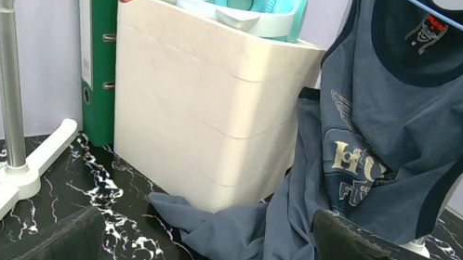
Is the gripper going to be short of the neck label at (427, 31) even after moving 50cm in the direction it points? no
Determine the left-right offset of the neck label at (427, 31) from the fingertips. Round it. 23cm right
